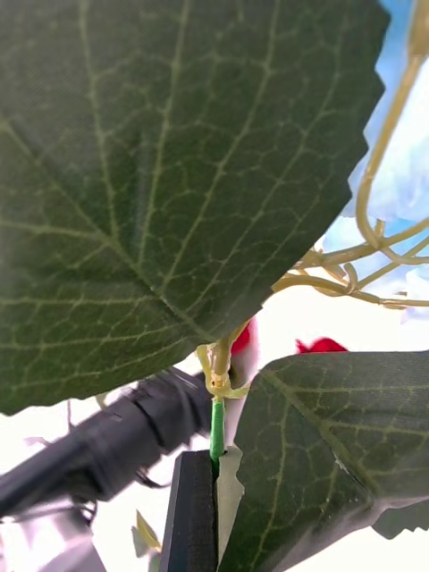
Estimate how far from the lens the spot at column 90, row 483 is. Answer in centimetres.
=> 32.9 cm.
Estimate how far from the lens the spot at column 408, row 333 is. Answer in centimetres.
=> 30.0 cm.
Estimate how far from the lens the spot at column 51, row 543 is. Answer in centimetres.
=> 29.4 cm.
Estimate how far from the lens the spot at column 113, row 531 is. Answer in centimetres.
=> 59.4 cm.
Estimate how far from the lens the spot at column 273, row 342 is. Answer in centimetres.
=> 42.5 cm.
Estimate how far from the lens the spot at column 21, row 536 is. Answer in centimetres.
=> 29.3 cm.
